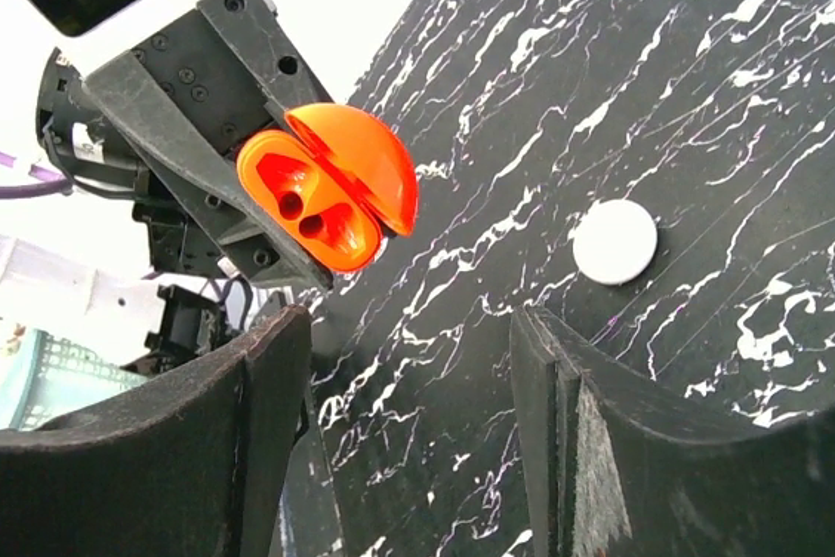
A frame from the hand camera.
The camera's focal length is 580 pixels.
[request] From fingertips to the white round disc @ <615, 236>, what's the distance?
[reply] 21.2 cm
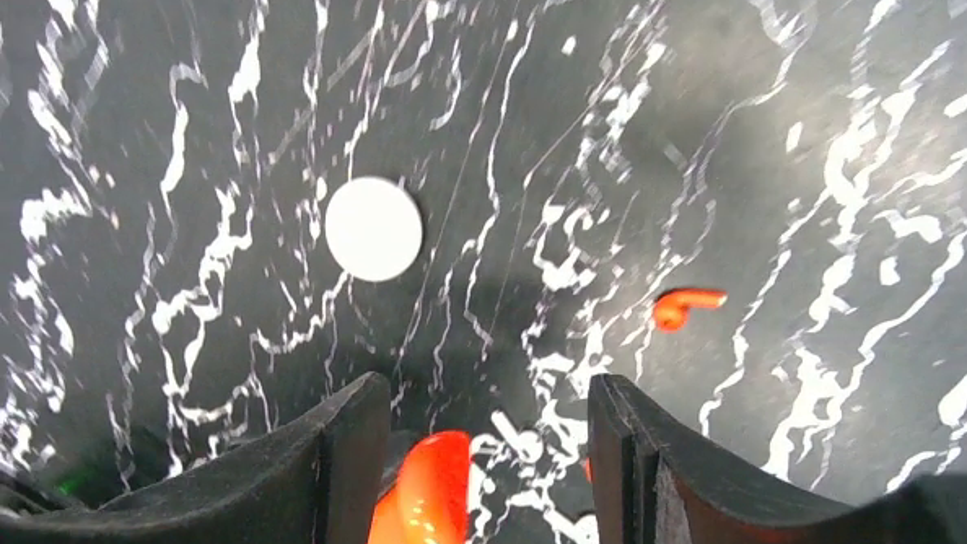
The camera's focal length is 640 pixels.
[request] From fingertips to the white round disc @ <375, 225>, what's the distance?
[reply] 18.7 cm
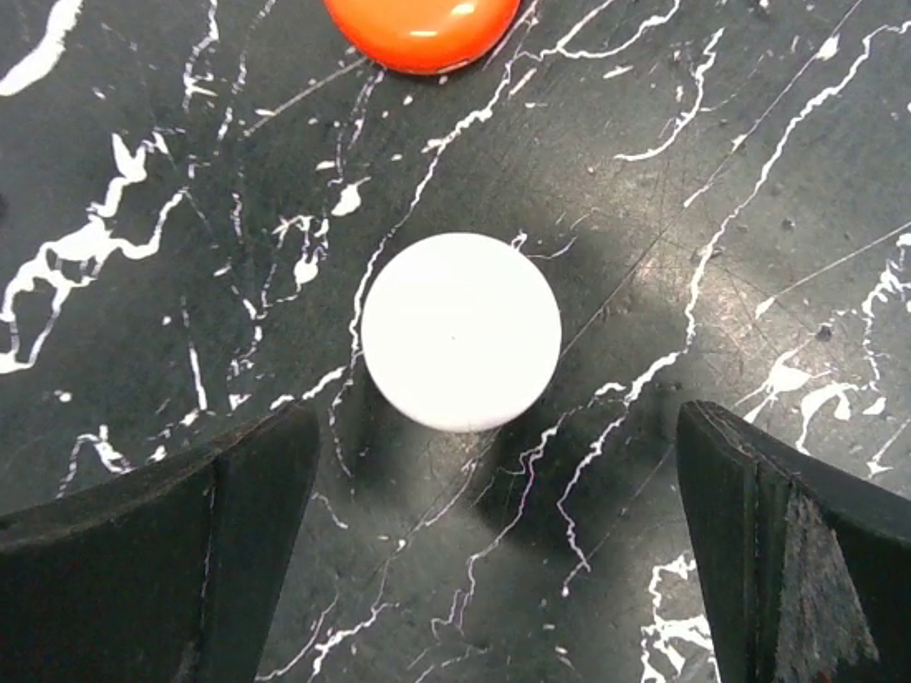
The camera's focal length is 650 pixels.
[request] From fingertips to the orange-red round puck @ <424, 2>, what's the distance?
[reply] 9.4 cm
